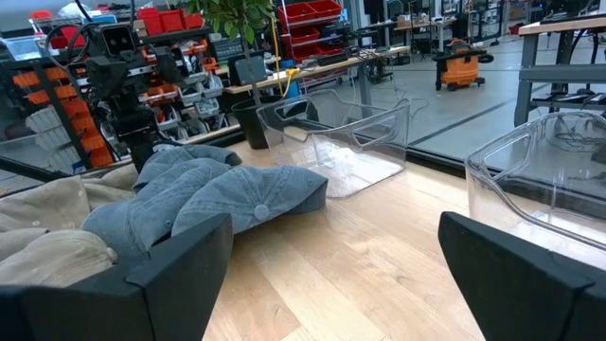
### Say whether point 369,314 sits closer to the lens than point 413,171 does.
Yes.

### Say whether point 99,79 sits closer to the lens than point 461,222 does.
No.

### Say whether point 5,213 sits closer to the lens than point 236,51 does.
Yes.

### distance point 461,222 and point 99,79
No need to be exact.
Roughly 0.55 m.

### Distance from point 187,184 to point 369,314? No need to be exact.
Roughly 0.26 m.

